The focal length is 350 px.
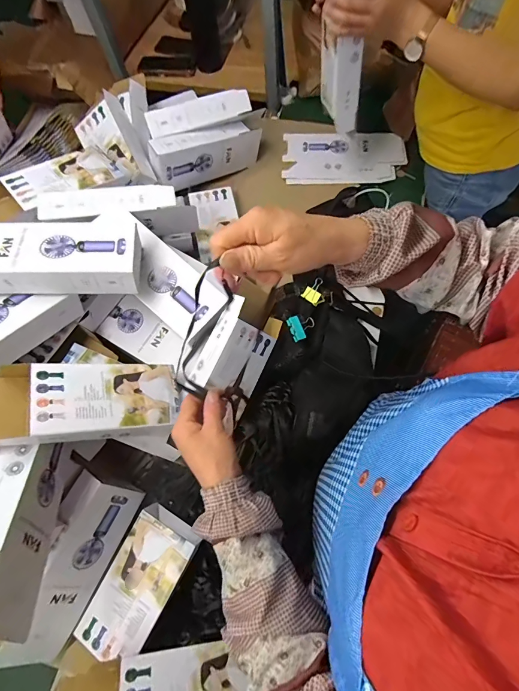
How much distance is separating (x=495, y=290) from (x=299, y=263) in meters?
0.188

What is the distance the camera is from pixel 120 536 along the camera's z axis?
1.816ft

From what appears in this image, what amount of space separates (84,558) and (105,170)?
668mm

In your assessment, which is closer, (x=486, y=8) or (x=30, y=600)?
(x=30, y=600)

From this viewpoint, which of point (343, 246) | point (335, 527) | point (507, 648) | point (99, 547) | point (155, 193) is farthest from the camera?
point (155, 193)

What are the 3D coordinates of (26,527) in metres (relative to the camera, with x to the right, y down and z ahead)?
(-0.271, 0.212, 0.404)

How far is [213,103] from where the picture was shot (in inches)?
28.69

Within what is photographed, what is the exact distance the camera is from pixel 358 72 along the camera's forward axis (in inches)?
25.30

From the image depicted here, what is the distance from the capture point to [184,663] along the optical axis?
44.2 centimetres

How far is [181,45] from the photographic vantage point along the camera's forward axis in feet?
3.468

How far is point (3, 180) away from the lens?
2.008ft

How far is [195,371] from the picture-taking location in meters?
0.547

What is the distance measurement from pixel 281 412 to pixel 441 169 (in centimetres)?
63.3

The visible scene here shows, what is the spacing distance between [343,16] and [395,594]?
0.767 meters

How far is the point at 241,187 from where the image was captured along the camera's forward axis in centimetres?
88.7

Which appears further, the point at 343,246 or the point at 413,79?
the point at 413,79

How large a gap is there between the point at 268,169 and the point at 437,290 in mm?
676

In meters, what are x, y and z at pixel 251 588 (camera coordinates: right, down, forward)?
(-0.008, 0.226, 0.323)

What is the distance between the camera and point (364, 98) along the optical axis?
879 millimetres

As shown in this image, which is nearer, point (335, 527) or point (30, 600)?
point (335, 527)

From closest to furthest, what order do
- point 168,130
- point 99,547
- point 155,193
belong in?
point 99,547, point 155,193, point 168,130

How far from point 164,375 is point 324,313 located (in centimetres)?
29.4

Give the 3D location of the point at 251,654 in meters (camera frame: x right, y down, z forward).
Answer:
(-0.007, 0.277, 0.311)
